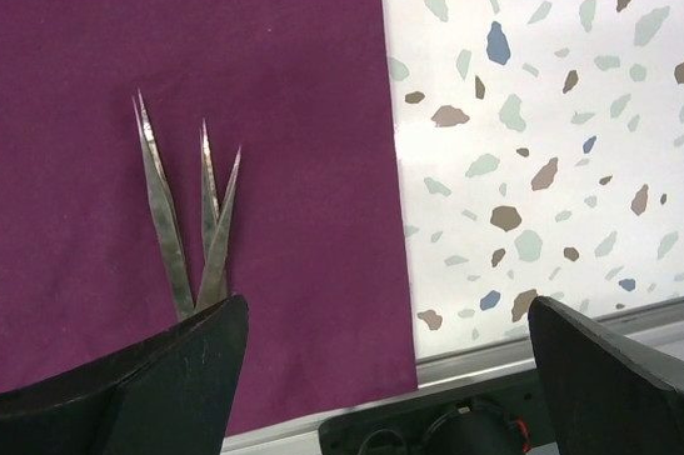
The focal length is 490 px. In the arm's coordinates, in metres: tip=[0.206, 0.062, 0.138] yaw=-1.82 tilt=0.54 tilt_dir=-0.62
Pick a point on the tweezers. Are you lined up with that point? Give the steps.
Tweezers: pixel (216, 220)
Where the gripper would land: (339, 196)
Offset right in the picture ≈ -0.064 m
Offset up in the picture ≈ -0.006 m
Picture right, in the arm's axes = (cos(yaw), sin(yaw)) = (cos(-1.82), sin(-1.82)) = (-0.247, -0.969)
Picture up, in the arm's axes = (-sin(yaw), cos(yaw)) = (0.969, -0.247)
Move = offset right * picture right + offset up * picture up = -0.064 * (-0.247, -0.969) + (-0.006) * (0.969, -0.247) = (0.010, 0.063) m
Target = tip + move = (0.206, 0.062) + (0.010, 0.063) = (0.216, 0.125) m
Distance to move = sqrt(0.010^2 + 0.063^2) = 0.064 m
Lined up (within 0.02 m)? 0.064 >= 0.02, so no
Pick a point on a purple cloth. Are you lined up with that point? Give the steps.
Purple cloth: pixel (255, 39)
Where the gripper would land: (339, 196)
Offset right in the picture ≈ -0.037 m
Offset up in the picture ≈ 0.079 m
Picture right, in the arm's axes = (cos(yaw), sin(yaw)) = (cos(-1.82), sin(-1.82)) = (-0.247, -0.969)
Picture up, in the arm's axes = (-sin(yaw), cos(yaw)) = (0.969, -0.247)
Move = offset right * picture right + offset up * picture up = -0.037 * (-0.247, -0.969) + 0.079 * (0.969, -0.247) = (0.086, 0.016) m
Target = tip + move = (0.206, 0.062) + (0.086, 0.016) = (0.292, 0.078) m
Distance to move = sqrt(0.086^2 + 0.016^2) = 0.087 m
Lined up (within 0.02 m)? 0.087 >= 0.02, so no
